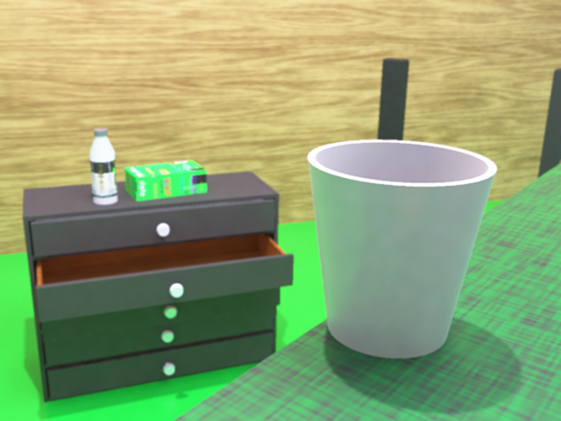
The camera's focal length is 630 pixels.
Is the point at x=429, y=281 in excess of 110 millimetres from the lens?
Yes
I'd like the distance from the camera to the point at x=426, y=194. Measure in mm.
253 millimetres
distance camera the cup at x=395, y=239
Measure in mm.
263 millimetres
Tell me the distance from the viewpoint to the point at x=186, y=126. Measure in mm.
2435 millimetres
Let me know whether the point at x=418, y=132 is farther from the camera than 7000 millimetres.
No
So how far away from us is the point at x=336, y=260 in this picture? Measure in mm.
284 millimetres
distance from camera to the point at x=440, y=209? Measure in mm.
258 millimetres
